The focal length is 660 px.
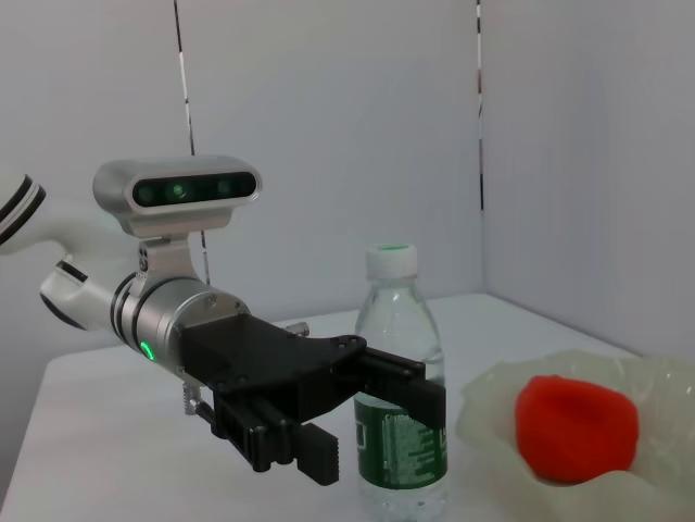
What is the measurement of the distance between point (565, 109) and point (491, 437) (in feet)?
1.471

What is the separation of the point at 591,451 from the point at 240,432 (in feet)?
0.897

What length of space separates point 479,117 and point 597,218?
0.266 m

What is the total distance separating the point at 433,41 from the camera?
2.901ft

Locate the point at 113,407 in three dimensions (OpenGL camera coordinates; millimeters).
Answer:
(-231, -139, -635)

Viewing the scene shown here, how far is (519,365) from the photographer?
53.4 cm

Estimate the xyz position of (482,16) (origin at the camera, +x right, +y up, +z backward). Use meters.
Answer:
(0.173, 0.332, -0.896)

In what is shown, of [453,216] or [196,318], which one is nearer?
[196,318]

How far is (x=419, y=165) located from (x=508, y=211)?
0.451 ft

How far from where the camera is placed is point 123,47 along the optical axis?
76.1cm

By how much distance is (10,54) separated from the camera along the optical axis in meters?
0.728

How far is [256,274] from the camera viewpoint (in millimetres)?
879

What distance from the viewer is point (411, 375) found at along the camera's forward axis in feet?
1.070

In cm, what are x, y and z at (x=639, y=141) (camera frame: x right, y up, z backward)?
(28.3, 12.0, -66.1)

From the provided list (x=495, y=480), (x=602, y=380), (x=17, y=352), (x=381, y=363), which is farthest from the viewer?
(x=17, y=352)

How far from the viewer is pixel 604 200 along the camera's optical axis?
0.720 meters

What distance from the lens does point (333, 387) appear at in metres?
0.322

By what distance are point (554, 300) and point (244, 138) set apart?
1.447 feet

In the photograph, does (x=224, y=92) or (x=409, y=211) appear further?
(x=409, y=211)

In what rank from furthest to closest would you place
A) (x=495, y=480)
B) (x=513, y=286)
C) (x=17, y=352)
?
(x=513, y=286) > (x=17, y=352) > (x=495, y=480)

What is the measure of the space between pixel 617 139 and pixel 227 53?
0.461 metres

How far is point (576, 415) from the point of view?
1.481ft

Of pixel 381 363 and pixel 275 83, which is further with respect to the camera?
pixel 275 83
